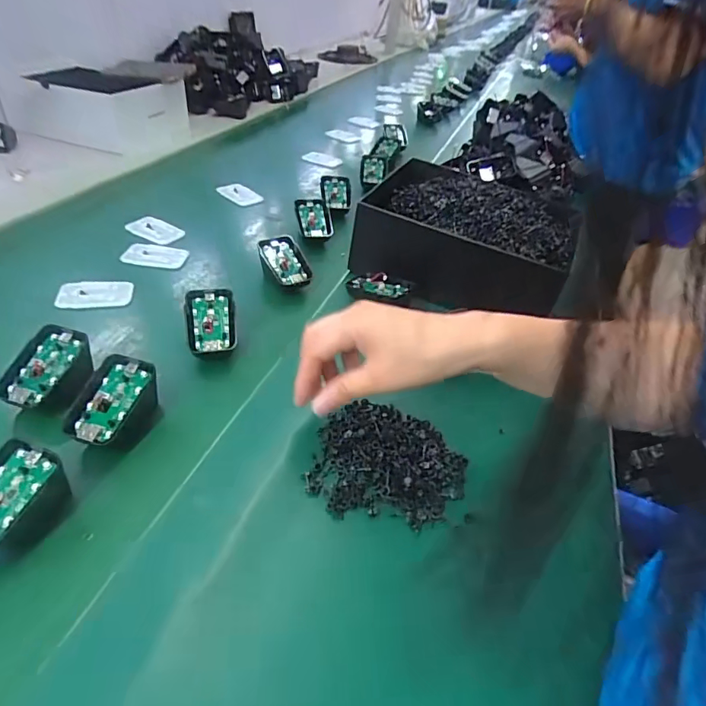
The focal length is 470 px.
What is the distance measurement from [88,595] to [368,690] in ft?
0.588

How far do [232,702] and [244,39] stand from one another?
1.267 meters

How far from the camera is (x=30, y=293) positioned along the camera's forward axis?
52.5 cm

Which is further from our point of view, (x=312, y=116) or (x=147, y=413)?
(x=312, y=116)

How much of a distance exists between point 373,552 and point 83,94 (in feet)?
2.537

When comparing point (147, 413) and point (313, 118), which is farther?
point (313, 118)

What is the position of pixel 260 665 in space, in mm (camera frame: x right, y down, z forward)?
(-57, 193, 294)

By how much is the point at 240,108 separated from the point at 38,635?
991 mm

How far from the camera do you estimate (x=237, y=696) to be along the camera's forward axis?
283 millimetres

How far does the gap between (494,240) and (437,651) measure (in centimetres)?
39.4

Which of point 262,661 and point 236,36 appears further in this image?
point 236,36

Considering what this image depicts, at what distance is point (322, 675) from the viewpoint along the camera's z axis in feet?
0.958

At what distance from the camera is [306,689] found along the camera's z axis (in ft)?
0.944

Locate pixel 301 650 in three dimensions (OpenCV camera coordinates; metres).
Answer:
(-0.032, 0.187, 0.300)

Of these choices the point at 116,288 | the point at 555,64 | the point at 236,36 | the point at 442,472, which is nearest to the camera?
the point at 442,472

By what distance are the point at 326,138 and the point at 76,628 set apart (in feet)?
3.153

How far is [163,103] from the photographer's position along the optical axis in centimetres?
79.5

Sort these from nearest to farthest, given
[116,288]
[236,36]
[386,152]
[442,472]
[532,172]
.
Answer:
[442,472]
[116,288]
[532,172]
[386,152]
[236,36]

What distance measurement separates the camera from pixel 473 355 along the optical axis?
0.304 m

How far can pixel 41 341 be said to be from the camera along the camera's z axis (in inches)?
15.01

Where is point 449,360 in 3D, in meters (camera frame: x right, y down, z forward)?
(0.062, 0.005, 0.305)

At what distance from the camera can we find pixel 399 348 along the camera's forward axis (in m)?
0.302

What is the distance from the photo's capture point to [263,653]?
0.975ft
